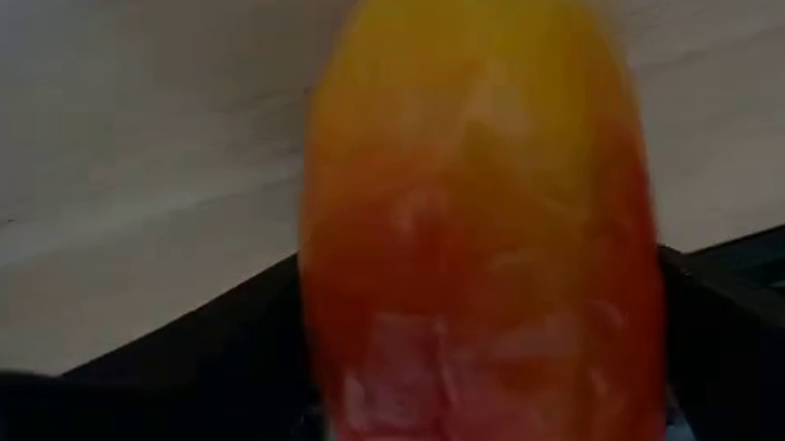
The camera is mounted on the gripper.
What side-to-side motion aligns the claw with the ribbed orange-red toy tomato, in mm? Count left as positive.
4
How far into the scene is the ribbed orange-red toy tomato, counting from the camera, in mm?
76
